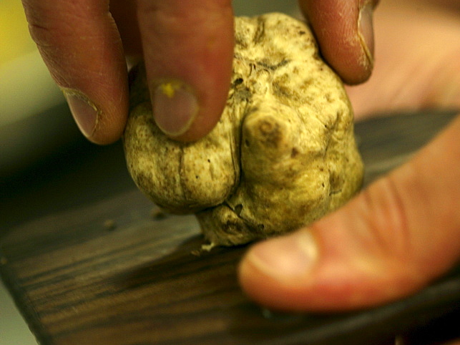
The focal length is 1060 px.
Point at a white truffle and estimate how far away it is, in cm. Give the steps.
Location: (255, 140)
Endpoints: (162, 207), (340, 80)
Apparent size = sqrt((340 - 162)^2 + (207 - 80)^2) = 219 px
True size ≈ 4.6 cm
Distance from the camera = focal length * true size / apparent size = 1060 * 4.6 / 219 = 22.3 cm
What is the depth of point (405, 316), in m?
0.190
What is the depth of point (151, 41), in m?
0.202
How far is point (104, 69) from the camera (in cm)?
22.1
